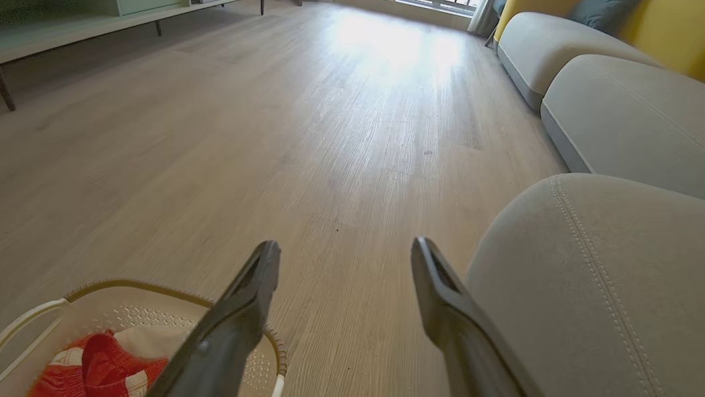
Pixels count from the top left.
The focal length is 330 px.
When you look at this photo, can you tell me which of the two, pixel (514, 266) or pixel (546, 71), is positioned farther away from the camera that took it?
pixel (546, 71)
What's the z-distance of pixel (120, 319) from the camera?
42.5 centimeters
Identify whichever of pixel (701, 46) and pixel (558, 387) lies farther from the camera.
pixel (701, 46)
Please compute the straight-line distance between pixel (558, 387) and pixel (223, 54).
180.3 centimeters
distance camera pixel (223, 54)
162.4 centimeters
